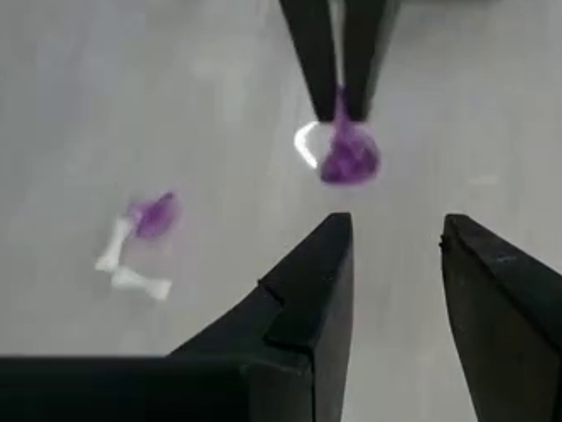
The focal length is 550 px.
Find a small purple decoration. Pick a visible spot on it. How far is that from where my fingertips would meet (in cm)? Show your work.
Where the fingertips would meet: at (412, 246), depth ≈ 10.9 cm
Small purple decoration: at (152, 213), depth ≈ 25.1 cm
Forward = object depth − fingertip depth = 25.1 − 10.9 = 14.2 cm
Right of the fingertips ≈ -10.5 cm
Down from the fingertips ≈ 0.9 cm
Total distance = √(forward² + right² + down²) = √(14.2² + (-10.5)² + 0.9²) = 17.7 cm
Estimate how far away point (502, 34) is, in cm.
33.4
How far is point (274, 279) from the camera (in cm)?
7.7
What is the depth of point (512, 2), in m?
0.352
